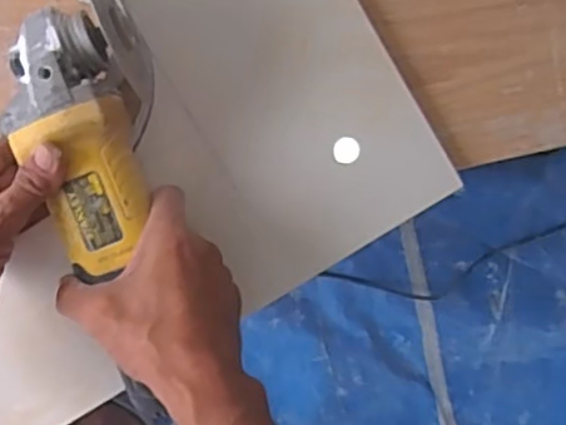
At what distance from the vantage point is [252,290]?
53.5 centimetres

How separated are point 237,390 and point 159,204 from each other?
136 mm

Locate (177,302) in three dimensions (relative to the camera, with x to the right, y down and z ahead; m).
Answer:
(-0.061, 0.052, 0.419)

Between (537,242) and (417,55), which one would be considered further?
(537,242)

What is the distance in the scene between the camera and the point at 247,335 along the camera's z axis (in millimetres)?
1160

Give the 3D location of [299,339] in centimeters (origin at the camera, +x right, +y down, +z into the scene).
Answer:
(2.7, 20.4, 117.7)

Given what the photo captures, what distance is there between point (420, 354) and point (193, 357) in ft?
2.85

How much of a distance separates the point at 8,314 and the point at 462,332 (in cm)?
86.3

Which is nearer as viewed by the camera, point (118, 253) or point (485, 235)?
point (118, 253)

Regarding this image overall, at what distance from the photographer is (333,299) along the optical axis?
1180 millimetres

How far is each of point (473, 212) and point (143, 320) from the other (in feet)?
2.89

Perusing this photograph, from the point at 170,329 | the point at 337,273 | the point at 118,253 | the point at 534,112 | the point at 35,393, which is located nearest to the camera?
the point at 170,329

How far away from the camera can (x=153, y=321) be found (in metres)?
0.42

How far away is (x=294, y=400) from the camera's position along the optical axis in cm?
117.6

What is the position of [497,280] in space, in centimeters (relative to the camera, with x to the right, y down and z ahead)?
(35.0, 11.1, 121.5)

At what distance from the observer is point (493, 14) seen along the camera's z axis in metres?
0.56

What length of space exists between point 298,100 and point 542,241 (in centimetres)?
81.5

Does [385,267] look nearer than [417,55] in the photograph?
No

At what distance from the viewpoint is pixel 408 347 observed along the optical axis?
3.963 feet

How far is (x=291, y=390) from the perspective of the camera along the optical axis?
1.18 meters

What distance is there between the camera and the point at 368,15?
548 millimetres

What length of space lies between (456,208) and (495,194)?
0.217 feet

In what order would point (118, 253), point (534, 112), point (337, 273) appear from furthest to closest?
point (337, 273)
point (534, 112)
point (118, 253)
